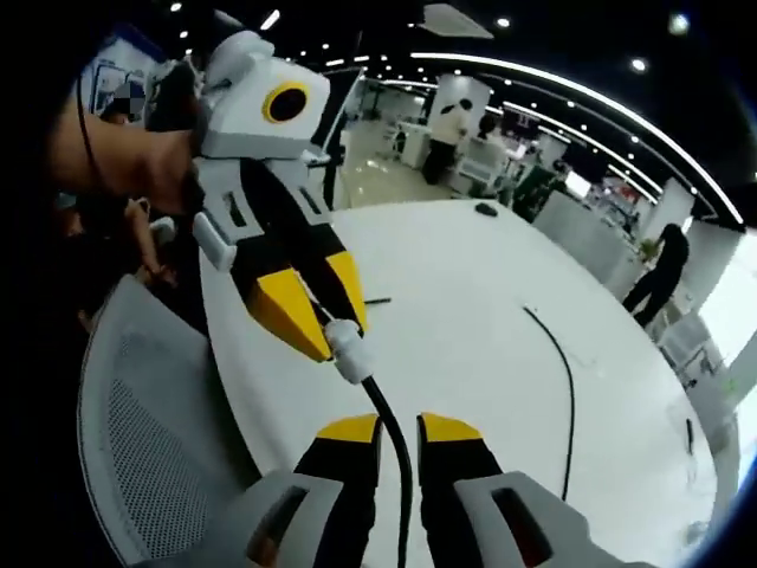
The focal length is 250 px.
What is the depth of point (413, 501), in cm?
21.0
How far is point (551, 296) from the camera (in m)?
0.595
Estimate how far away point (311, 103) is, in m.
0.116
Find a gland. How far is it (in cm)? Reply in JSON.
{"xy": [345, 350], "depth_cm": 11.8}
